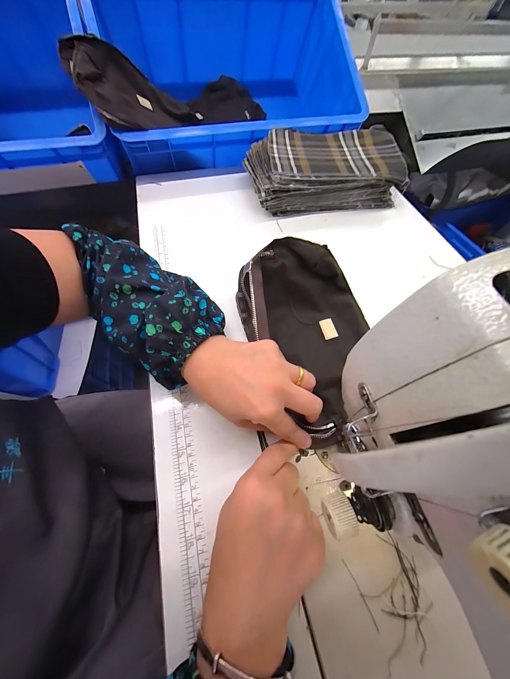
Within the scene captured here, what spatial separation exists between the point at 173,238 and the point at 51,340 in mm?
456

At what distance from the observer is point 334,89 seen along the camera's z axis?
1.937 ft

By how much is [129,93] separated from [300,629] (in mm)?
807

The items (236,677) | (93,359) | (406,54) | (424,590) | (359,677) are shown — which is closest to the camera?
(236,677)

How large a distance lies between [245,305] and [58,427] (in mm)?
293

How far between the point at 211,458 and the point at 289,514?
0.107 m

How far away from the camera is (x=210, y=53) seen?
623mm

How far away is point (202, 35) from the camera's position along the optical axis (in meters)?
0.580

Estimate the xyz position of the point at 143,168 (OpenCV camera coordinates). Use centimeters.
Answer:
(-23.4, -36.2, 49.3)

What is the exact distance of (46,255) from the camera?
0.238m

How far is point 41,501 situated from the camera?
9.34 inches

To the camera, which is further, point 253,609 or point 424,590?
point 424,590

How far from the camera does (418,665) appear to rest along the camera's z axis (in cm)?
17.6

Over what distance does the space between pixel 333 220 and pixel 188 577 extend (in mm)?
549

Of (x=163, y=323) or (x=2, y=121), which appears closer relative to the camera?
(x=163, y=323)

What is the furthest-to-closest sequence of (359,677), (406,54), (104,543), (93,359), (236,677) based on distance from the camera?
(406,54), (93,359), (104,543), (359,677), (236,677)

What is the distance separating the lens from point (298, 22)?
1.928 feet

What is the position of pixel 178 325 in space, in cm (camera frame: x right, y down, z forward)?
(-7.3, -1.3, 22.4)

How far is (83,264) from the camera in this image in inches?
10.14

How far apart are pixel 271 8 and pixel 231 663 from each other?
1054 mm

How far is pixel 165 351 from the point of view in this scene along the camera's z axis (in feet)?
0.717

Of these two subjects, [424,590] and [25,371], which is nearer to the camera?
[424,590]

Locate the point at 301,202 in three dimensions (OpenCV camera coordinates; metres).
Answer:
(0.088, -0.258, 0.438)
